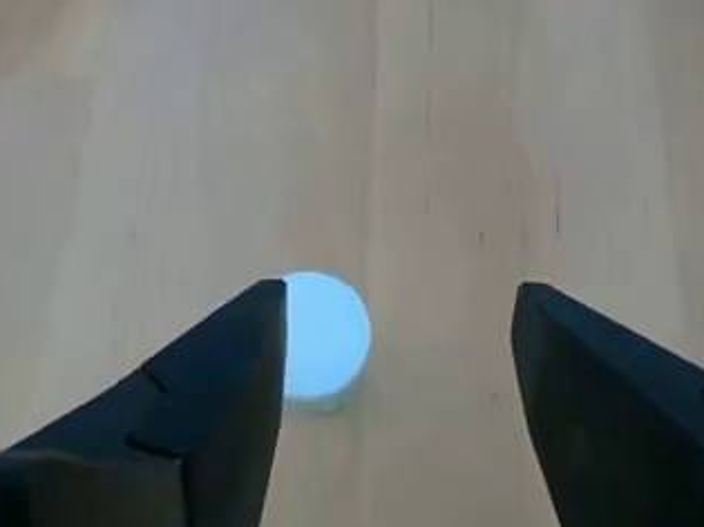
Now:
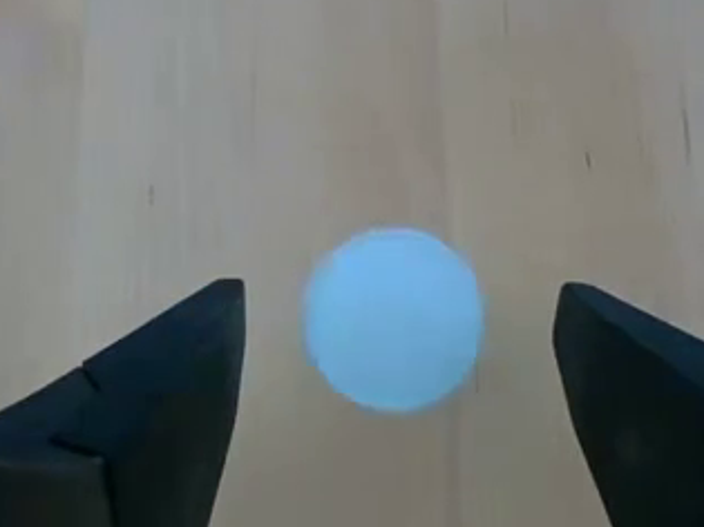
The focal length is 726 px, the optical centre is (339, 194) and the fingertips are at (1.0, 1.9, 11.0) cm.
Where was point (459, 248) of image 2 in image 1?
[365, 295]
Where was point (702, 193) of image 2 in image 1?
[562, 268]
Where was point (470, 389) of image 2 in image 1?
[364, 413]
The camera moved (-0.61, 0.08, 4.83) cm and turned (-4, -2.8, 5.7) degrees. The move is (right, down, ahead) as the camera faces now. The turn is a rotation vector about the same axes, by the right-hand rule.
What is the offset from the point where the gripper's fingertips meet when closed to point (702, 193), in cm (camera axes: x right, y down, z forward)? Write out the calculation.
Match in image 1: (562, 268)
Lens distortion: small
With the camera's turn undone = (562, 268) rotated by (4, 2.8, -5.7) degrees = (604, 193)
Parallax in x = 604 - 702 = -98 px
Pixels from centre = 604 - 339 = 265 px
Depth = (focal length · move right - pixels from centre · move ahead) / parallax = (726 · (-0.61) - 265 · 4.83) / (-98) = (-442.86 - 1279.95) / (-98) = -1722.81 / (-98) = 17.6 cm
Right of the camera = (x - centre x) · depth / focal length = (702 - 339) · 17.6 / 726 = 8.8 cm
Down from the camera = (y - centre y) · depth / focal length = (193 - 194) · 17.6 / 726 = 0.0 cm
Offset = (right, down, depth) - fingertips = (8.8, 0.0, 17.6) - (1.0, 1.9, 11.0) = (7.8, -1.9, 6.6) cm
Would closing now pinch that exact spot? no
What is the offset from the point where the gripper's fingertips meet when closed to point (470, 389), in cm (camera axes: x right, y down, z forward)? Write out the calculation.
Match in image 1: (364, 413)
Lens distortion: small
With the camera's turn undone = (364, 413) rotated by (4, 2.8, -5.7) degrees = (418, 354)
Parallax in x = 418 - 470 = -52 px
Pixels from centre = 418 - 339 = 79 px
Depth = (focal length · move right - pixels from centre · move ahead) / parallax = (726 · (-0.61) - 79 · 4.83) / (-52) = (-442.86 - 381.57) / (-52) = -824.43 / (-52) = 15.9 cm
Right of the camera = (x - centre x) · depth / focal length = (470 - 339) · 15.9 / 726 = 2.9 cm
Down from the camera = (y - centre y) · depth / focal length = (389 - 194) · 15.9 / 726 = 4.3 cm
Offset = (right, down, depth) - fingertips = (2.9, 4.3, 15.9) - (1.0, 1.9, 11.0) = (1.9, 2.4, 4.9) cm
Would closing now pinch that exact spot? no
